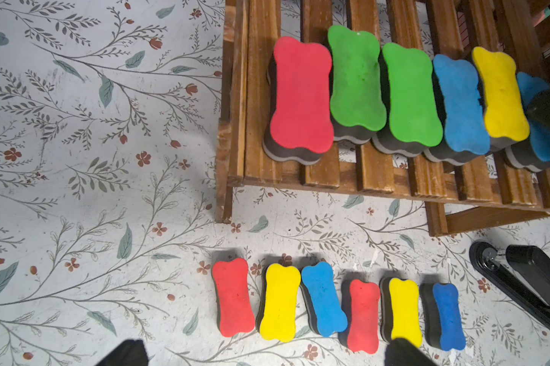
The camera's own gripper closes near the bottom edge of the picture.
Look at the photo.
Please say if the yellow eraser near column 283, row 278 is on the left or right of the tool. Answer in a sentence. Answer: From the hand's current position, the yellow eraser near column 283, row 278 is to the right.
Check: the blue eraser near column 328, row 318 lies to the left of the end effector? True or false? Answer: False
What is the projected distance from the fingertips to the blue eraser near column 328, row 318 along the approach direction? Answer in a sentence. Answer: The along-axis distance from the fingertips to the blue eraser near column 328, row 318 works out to 130mm.
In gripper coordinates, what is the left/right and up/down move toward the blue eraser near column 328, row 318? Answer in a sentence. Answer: The in-plane displacement from the gripper axis to the blue eraser near column 328, row 318 amounts to 72mm right and 134mm down.
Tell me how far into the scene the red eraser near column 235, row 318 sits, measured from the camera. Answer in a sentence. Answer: In this image, the depth of the red eraser near column 235, row 318 is roughly 253mm.
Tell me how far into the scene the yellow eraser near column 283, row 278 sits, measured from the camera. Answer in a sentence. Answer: Looking through the camera, the yellow eraser near column 283, row 278 is about 272mm away.
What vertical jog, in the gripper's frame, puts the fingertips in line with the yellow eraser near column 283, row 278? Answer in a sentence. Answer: The up/down offset of the yellow eraser near column 283, row 278 from the tool axis, in the gripper frame, is 98mm down.
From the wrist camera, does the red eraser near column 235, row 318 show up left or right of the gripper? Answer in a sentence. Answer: To line up with the red eraser near column 235, row 318, the gripper must shift left.
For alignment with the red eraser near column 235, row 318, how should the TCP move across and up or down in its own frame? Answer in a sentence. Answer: The sideways and vertical offset from the gripper's axis to the red eraser near column 235, row 318 is 26mm left and 118mm down.
